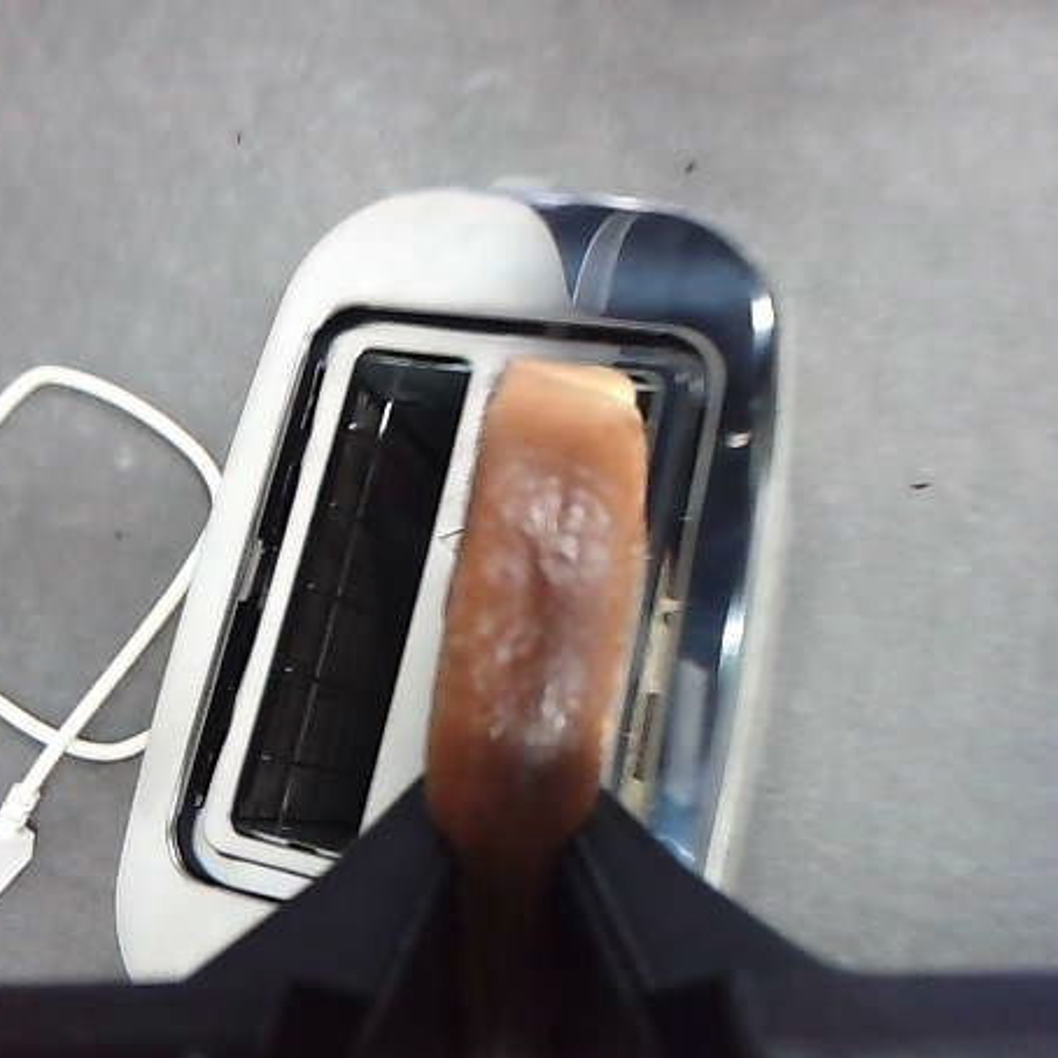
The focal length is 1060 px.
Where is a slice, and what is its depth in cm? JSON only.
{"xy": [532, 618], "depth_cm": 9.4}
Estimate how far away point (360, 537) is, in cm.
33.1
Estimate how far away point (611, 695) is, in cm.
9.8
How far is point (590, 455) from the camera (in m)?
0.10
